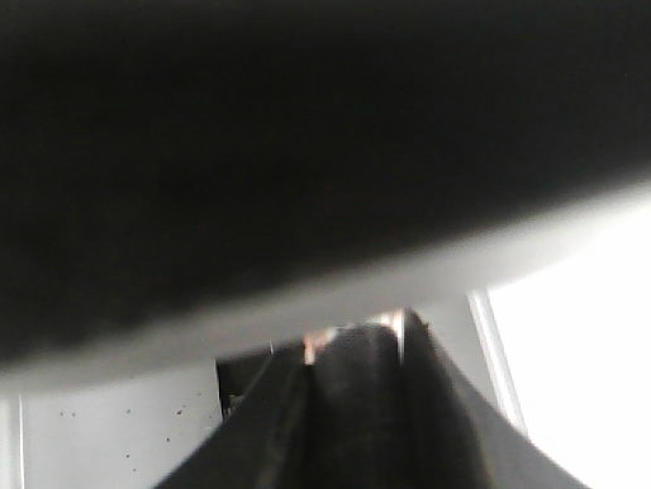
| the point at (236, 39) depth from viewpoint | 144 millimeters |
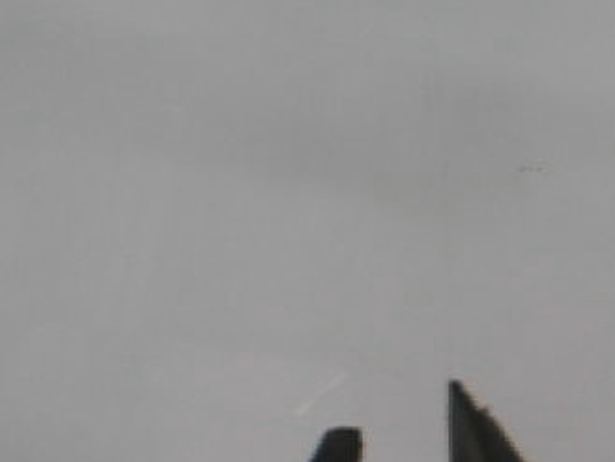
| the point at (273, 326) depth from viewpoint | 391 millimeters |
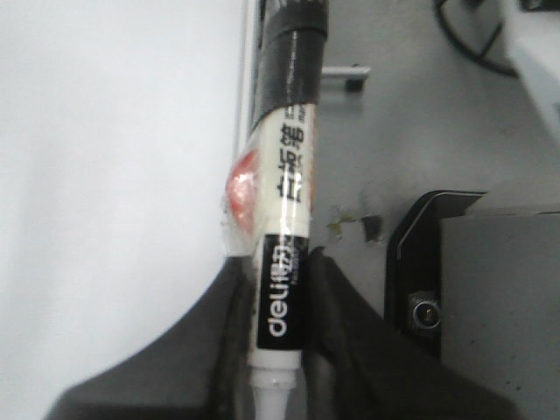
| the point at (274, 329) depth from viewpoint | 108 millimeters |
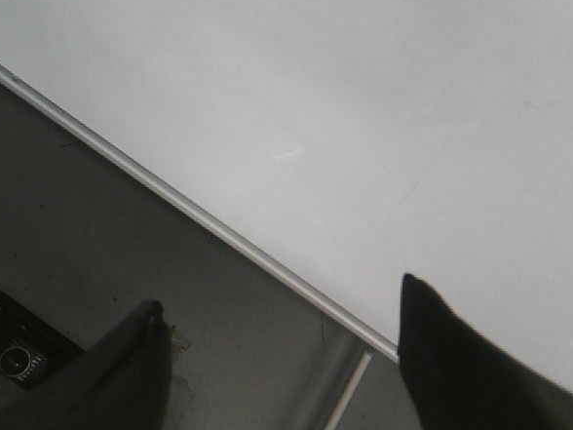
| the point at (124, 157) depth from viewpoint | 454 millimeters |
